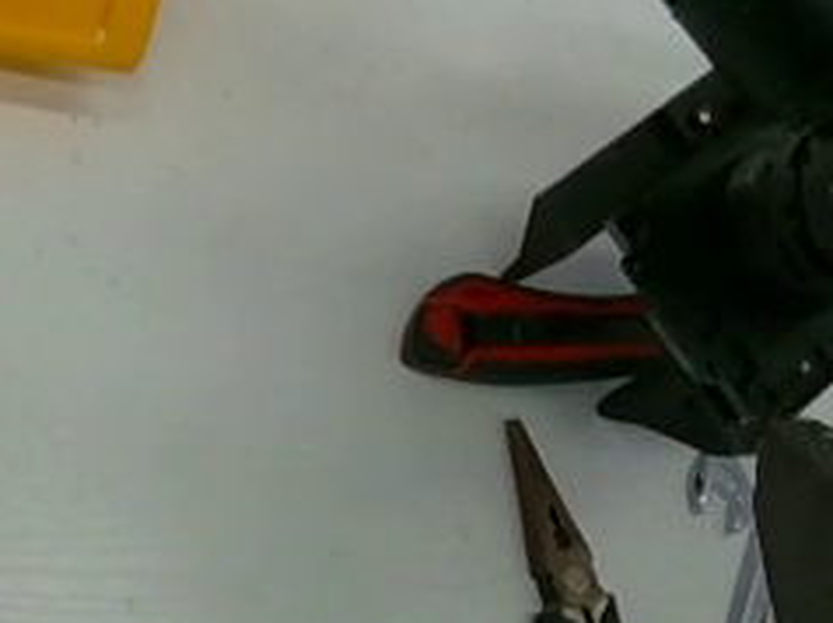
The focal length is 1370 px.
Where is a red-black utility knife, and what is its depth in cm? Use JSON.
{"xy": [491, 330], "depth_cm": 47.9}
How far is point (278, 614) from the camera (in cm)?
42.3
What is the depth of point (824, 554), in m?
0.127
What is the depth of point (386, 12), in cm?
53.9
